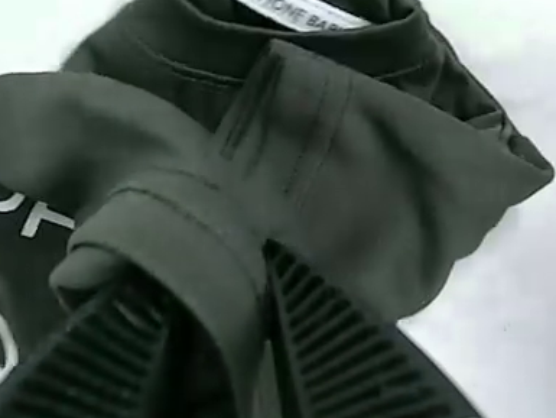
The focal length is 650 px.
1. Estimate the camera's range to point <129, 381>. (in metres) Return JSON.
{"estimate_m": 0.091}
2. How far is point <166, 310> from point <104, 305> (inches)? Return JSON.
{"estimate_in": 0.4}
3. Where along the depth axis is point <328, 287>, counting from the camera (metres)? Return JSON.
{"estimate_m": 0.109}
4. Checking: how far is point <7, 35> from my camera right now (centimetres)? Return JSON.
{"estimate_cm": 21.5}
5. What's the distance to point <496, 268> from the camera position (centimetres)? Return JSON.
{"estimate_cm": 21.9}
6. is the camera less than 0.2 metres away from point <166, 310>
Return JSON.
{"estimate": true}
